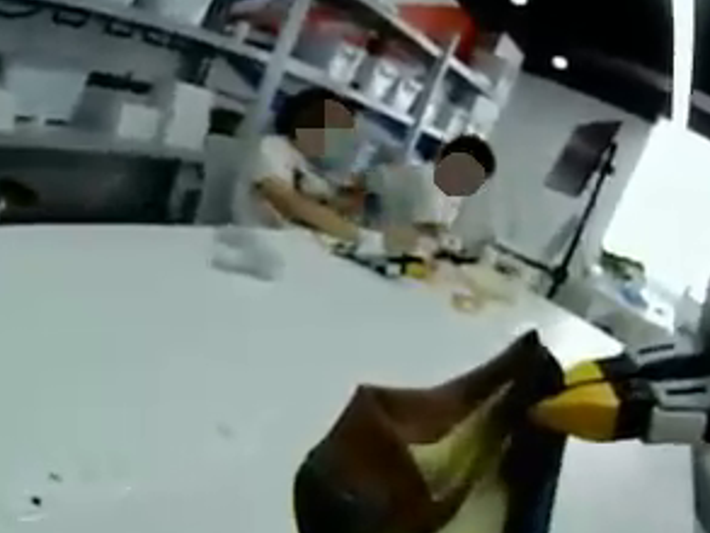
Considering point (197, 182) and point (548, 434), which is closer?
point (548, 434)

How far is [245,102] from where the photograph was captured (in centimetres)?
294.2

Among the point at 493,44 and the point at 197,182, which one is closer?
the point at 197,182

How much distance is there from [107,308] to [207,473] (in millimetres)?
323

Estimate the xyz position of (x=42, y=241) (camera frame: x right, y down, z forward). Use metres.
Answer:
(-0.534, -0.057, 0.768)

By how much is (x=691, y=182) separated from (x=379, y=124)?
3619 mm

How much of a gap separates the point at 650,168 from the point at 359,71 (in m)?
3.786

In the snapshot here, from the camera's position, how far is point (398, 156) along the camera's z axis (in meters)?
3.756

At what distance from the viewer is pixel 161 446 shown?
0.456 m

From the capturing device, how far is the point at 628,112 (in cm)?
510.0

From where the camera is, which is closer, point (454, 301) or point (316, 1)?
point (454, 301)

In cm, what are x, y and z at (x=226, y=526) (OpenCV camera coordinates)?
(-11.1, 22.3, 39.4)

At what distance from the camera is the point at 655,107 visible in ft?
16.276

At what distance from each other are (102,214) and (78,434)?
8.157ft

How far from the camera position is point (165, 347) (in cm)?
62.6

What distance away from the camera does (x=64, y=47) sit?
206.0cm

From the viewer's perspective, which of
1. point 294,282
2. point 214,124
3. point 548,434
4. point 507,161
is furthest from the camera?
point 507,161

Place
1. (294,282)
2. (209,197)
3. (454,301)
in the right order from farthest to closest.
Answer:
(209,197)
(454,301)
(294,282)

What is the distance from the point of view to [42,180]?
2.199 metres

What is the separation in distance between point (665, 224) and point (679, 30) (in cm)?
285.8

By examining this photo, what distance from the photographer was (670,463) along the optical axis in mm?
888

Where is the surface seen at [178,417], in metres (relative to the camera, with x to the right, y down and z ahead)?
(-0.189, 0.159, 0.508)

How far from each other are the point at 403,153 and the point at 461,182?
1.617 metres
